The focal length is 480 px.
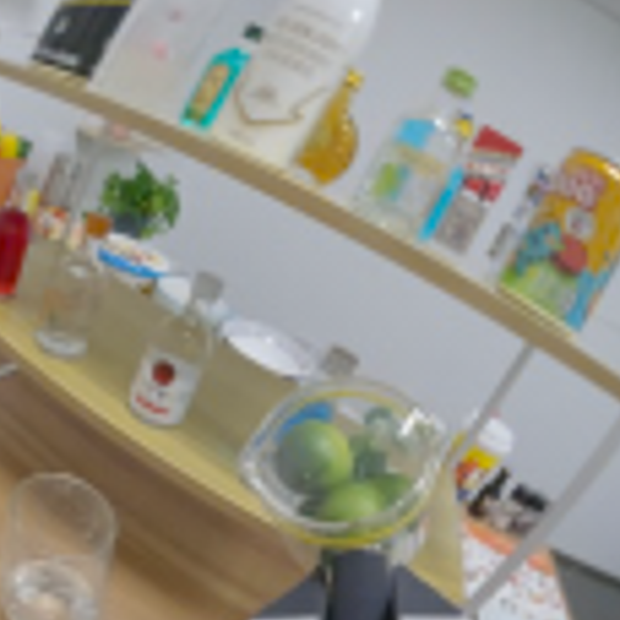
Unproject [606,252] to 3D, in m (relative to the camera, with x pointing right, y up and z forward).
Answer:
(0.146, 0.031, 0.202)

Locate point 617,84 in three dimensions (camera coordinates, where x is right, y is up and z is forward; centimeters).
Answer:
(137.7, 108.0, 166.2)

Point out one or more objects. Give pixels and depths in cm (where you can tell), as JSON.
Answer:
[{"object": "small clear glass bowl", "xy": [339, 465]}, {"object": "empty clear glass", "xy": [57, 562]}, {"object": "two-level wooden shelf", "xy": [323, 203], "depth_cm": 21.4}, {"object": "white bottle", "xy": [323, 19], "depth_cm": 21.5}, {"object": "yellow can", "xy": [584, 236], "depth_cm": 20.3}, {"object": "red bottle", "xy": [2, 247], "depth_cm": 29.2}]

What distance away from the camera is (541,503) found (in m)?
0.66

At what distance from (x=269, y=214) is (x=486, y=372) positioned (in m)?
1.20

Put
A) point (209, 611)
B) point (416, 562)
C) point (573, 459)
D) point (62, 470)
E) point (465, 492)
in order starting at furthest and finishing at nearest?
point (573, 459) → point (465, 492) → point (62, 470) → point (209, 611) → point (416, 562)

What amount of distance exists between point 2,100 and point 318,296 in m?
1.52

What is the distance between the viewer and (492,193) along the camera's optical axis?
6.104 feet

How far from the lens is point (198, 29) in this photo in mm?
252

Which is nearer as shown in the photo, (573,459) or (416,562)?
(416,562)

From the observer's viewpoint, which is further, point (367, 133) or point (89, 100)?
point (367, 133)

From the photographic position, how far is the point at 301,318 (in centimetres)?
213.8

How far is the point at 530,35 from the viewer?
67.70 inches

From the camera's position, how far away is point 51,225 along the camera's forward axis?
2.380ft

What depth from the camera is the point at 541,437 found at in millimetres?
1984

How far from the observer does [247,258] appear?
215.0 cm

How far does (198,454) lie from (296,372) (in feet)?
1.45

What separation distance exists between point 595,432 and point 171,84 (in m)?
2.31
